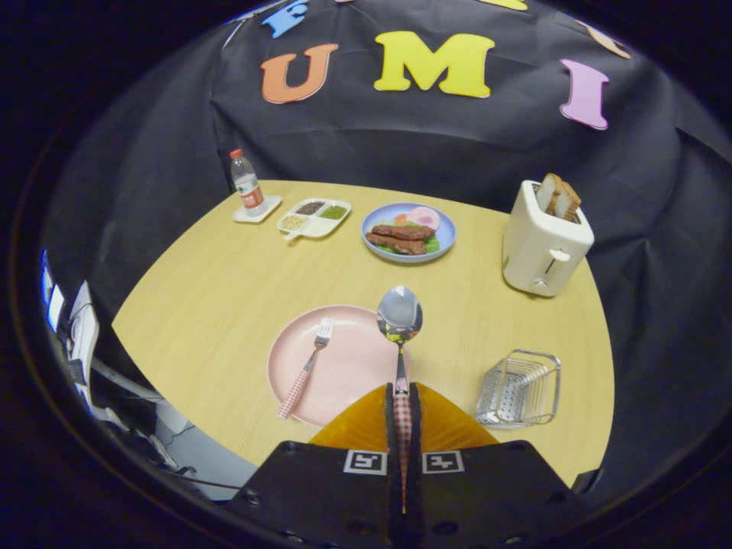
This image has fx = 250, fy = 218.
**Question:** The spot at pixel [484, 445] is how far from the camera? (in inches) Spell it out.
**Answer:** two inches

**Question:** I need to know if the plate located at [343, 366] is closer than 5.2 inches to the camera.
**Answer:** no

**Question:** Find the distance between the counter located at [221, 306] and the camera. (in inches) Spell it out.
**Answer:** seventeen inches

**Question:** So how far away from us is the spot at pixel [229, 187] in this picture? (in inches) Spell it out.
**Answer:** forty-one inches

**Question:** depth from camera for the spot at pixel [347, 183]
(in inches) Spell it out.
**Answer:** thirty-one inches

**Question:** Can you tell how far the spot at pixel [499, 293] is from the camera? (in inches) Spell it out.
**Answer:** sixteen inches

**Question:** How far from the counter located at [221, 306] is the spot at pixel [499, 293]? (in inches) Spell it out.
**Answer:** twenty-one inches

